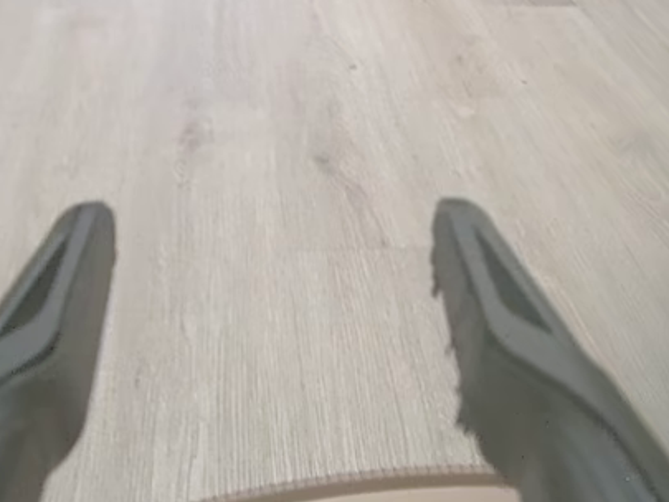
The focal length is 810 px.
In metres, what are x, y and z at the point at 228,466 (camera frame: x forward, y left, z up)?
(0.656, 0.084, -0.165)

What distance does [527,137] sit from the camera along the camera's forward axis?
1022 mm

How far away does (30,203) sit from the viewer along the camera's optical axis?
2.865 feet

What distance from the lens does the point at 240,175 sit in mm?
932

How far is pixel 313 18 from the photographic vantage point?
1.250 meters

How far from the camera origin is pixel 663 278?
0.844 m

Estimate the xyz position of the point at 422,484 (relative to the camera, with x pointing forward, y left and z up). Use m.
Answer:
(0.484, -0.048, -0.130)

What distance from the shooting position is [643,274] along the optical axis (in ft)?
2.775

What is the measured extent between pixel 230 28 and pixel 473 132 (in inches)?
16.82

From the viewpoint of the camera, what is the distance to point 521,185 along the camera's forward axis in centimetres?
94.7

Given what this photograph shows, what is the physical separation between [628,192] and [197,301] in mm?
510

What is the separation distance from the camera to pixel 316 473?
0.659m

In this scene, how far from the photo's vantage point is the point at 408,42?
120.2cm

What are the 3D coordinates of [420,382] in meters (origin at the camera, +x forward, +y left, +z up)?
(0.731, -0.072, -0.111)

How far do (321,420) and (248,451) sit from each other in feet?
0.215
